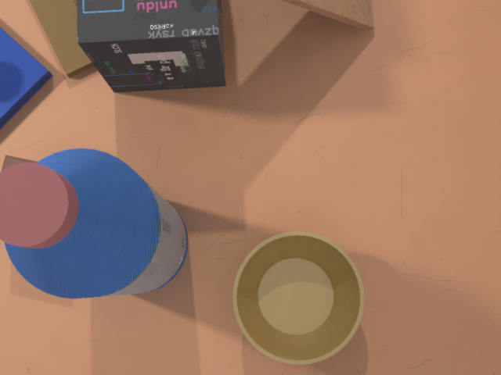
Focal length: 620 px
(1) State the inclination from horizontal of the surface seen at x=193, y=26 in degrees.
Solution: around 0°
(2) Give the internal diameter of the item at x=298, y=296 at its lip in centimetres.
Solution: around 7.8 cm
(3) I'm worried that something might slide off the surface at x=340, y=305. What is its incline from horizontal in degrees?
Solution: around 55°
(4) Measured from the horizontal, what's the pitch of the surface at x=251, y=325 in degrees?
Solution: around 63°
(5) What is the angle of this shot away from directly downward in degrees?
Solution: around 9°
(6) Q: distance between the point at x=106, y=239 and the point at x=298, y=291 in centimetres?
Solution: around 19.4 cm
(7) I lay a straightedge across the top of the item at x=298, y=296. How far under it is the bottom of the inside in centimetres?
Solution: around 2.6 cm
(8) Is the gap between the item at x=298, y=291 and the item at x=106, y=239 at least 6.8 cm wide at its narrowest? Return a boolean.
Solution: false
